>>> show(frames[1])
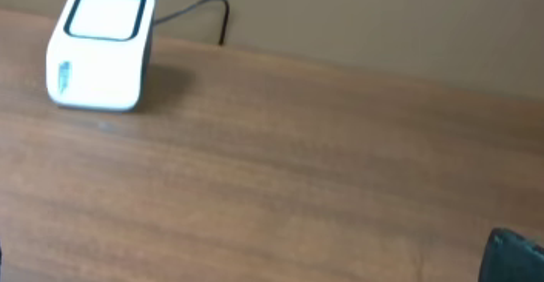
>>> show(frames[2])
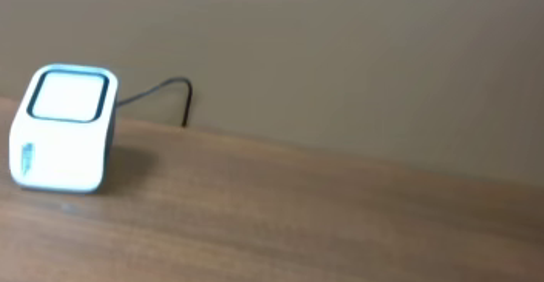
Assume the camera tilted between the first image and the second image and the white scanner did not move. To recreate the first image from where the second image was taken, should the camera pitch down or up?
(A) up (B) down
B
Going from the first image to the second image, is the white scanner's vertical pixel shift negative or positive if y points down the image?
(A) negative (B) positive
B
